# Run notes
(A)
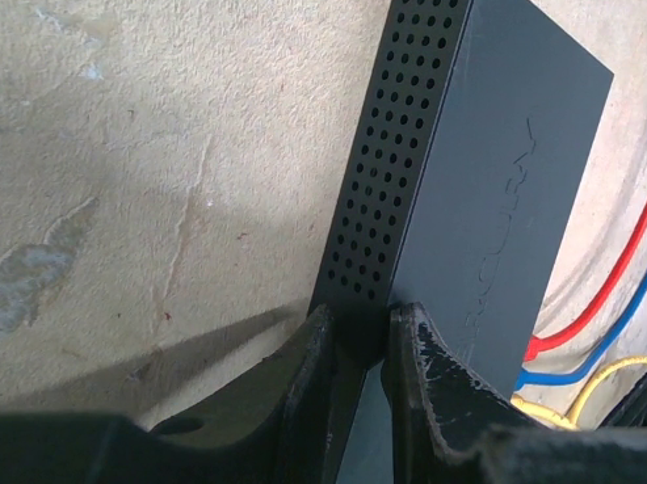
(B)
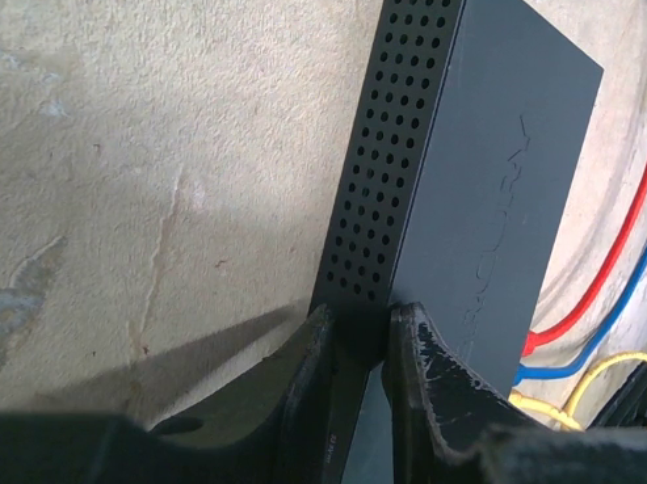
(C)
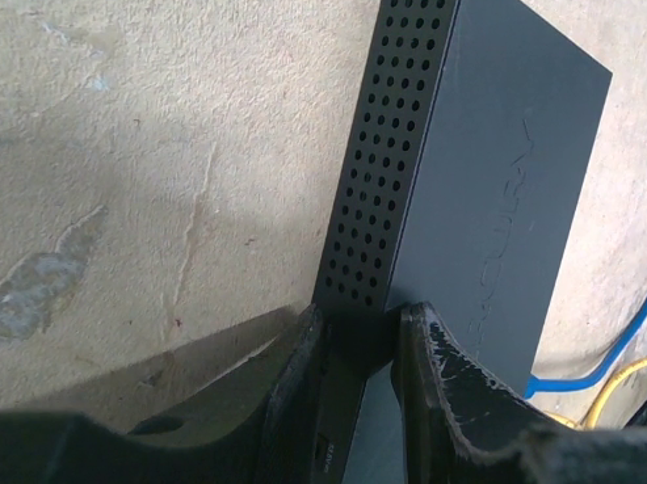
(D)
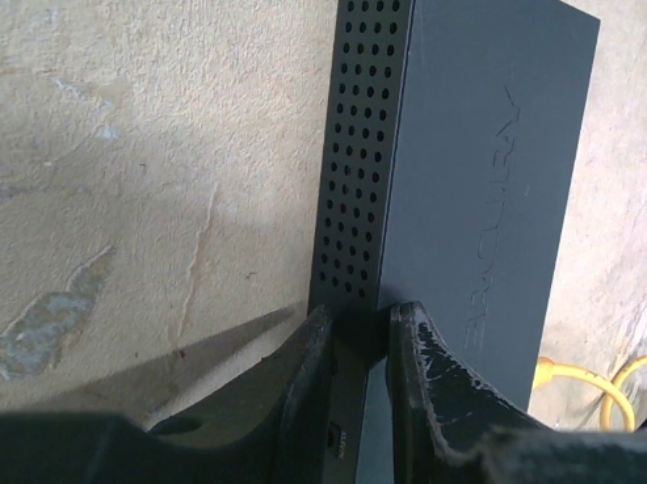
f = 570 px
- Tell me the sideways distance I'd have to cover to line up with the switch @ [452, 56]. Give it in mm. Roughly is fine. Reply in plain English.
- Should be 21 millimeters right.
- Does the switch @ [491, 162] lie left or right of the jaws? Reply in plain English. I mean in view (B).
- Going by the photo, right.
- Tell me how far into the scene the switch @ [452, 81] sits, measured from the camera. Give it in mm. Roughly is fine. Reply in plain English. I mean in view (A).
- Somewhere near 138 millimeters.
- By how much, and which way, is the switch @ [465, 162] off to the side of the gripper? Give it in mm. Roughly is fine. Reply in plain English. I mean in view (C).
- 25 millimeters right or so.
